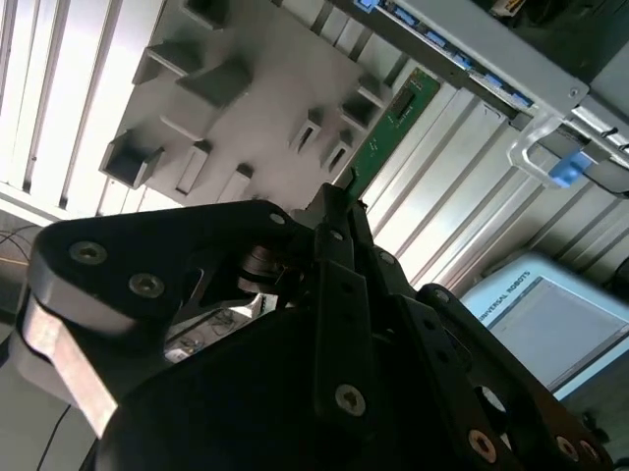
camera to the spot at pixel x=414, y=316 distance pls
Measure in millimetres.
96 mm
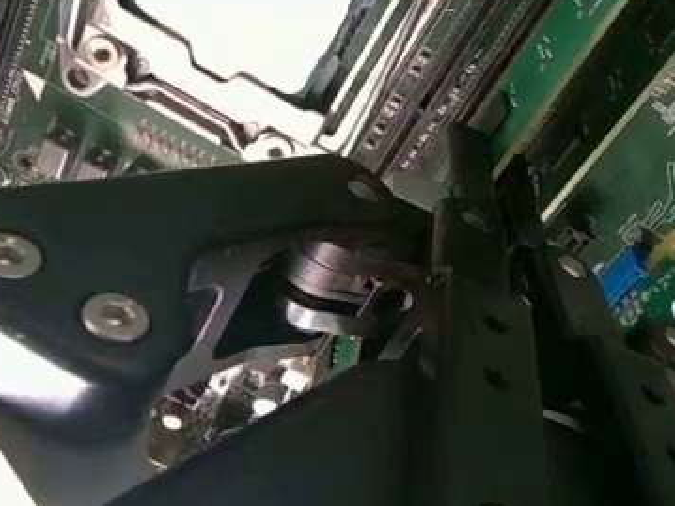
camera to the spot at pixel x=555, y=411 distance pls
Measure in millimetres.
102 mm
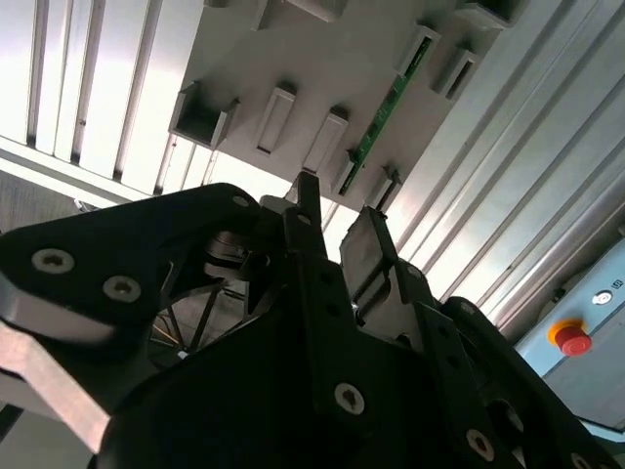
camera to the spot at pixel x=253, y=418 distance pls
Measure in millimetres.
63 mm
